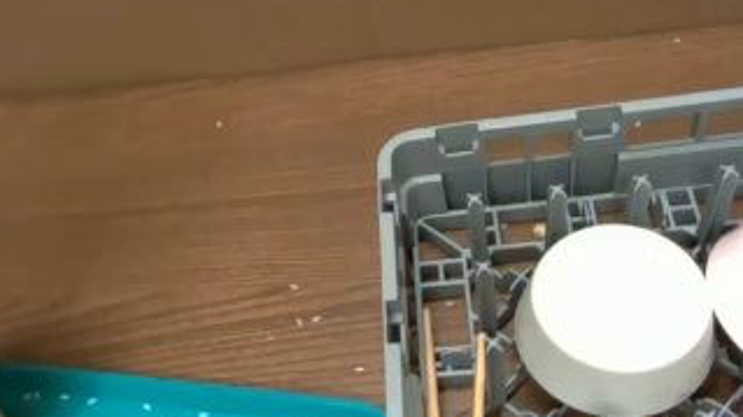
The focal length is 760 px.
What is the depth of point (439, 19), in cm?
68.9
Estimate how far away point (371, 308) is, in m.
0.57
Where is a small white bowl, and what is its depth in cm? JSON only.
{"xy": [616, 308], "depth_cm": 42.7}
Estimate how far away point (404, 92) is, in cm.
69.9
